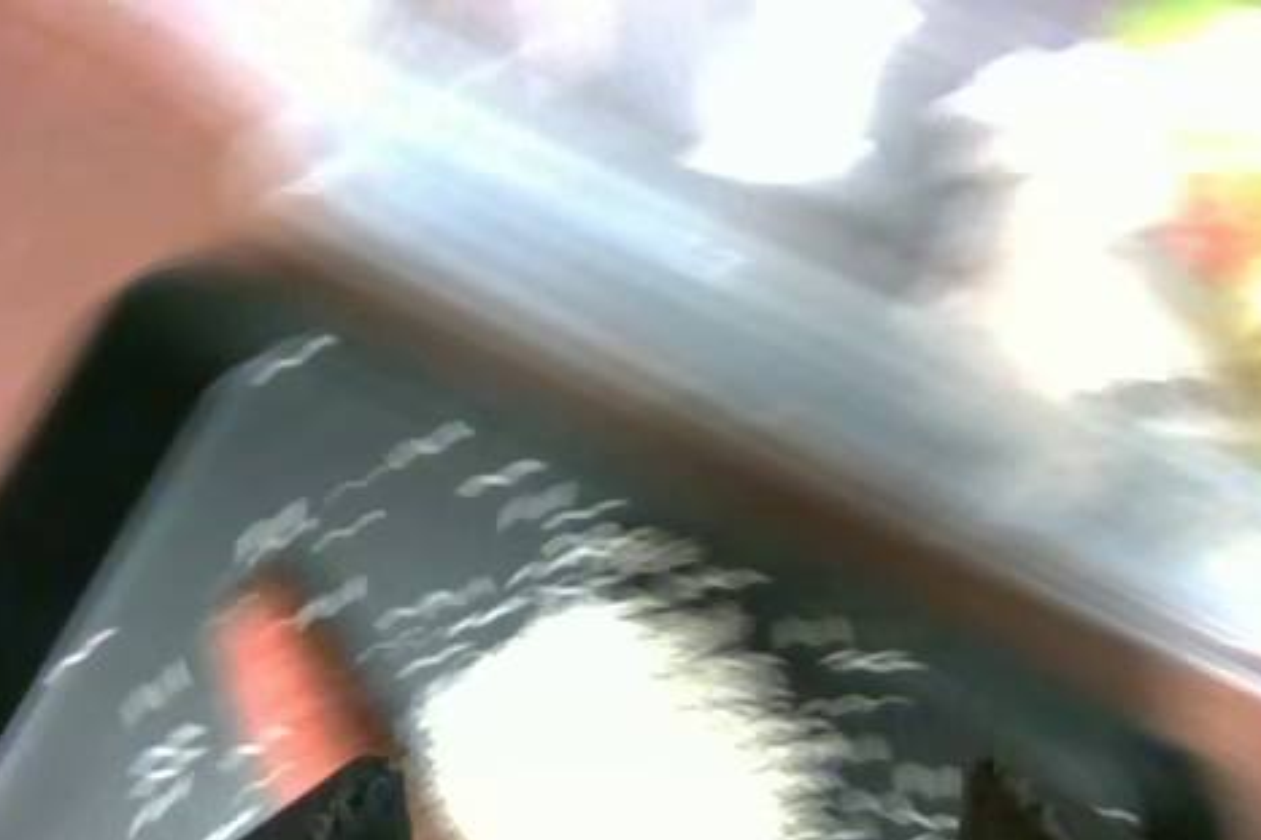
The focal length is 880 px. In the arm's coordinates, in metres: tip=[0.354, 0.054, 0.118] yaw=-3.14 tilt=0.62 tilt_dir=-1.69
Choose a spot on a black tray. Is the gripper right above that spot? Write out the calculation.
Black tray: at (228, 417)
Where the gripper would land: (624, 701)
Offset right in the image ~ -0.104 m
Offset up in the image ~ 0.071 m
Image right, in the arm's axes = (cos(yaw), sin(yaw)) = (cos(-3.14), sin(-3.14)) = (-1.000, -0.002)
Image up, in the arm's axes = (-sin(yaw), cos(yaw)) = (0.002, -1.000)
Move = offset right * image right + offset up * image up = -0.104 * (-1.000, -0.002) + 0.071 * (0.002, -1.000) = (0.104, -0.071) m
Goal = tip + move = (0.354, 0.054) + (0.104, -0.071) = (0.458, -0.017) m
Distance to move = sqrt(0.104**2 + (-0.071)**2) = 0.126 m
Lined up (within 0.02 m)? 0.126 >= 0.02, so no
